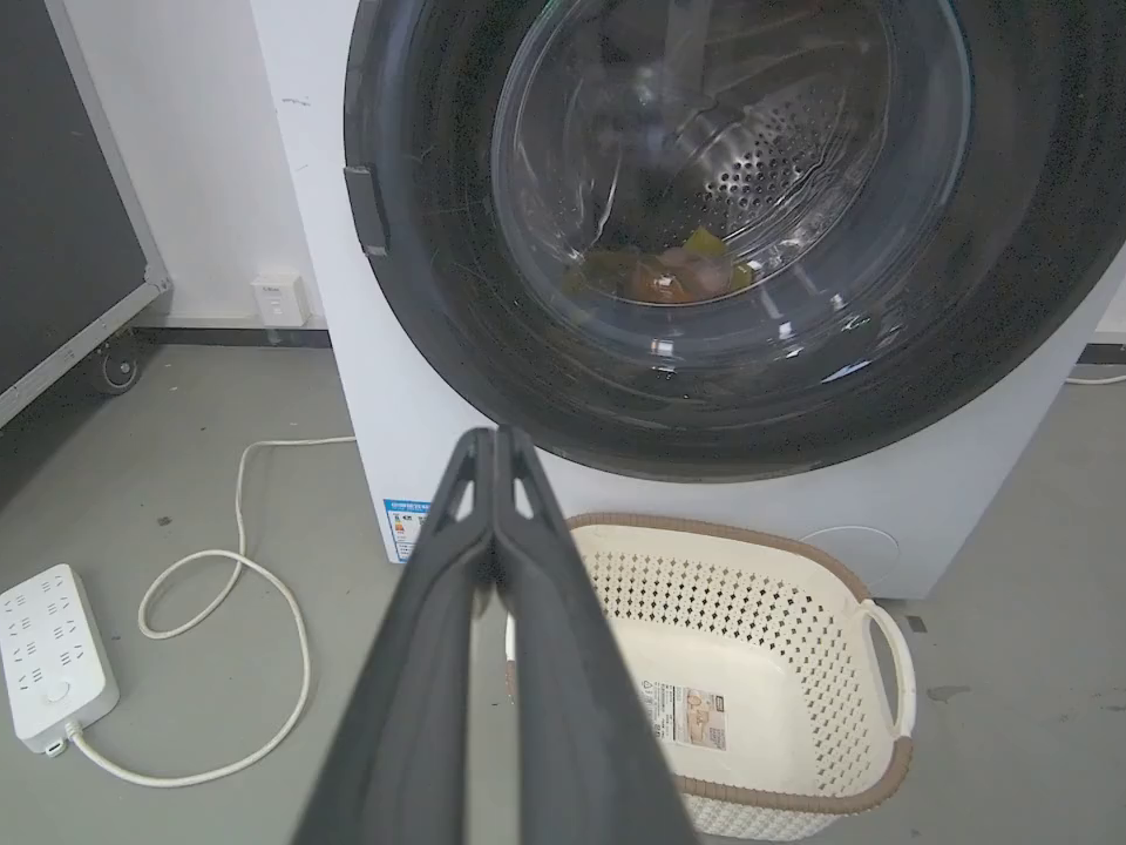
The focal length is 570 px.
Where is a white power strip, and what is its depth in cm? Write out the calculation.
Pixel: (60, 682)
Opposite edges: (5, 677), (101, 645)
Size in pixels = √((101 − 5)² + (677 − 645)²) = 101 px
Real size ≈ 10.7 cm
Distance = focal length × real size / size in pixels = 570 × 10.7 / 101 = 60.4 cm
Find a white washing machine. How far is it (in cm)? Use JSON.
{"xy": [726, 232], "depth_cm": 44.1}
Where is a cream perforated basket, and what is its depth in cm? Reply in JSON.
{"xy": [743, 614], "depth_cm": 59.7}
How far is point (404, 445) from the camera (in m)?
0.576
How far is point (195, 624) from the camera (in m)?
0.687
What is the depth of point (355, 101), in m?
0.362
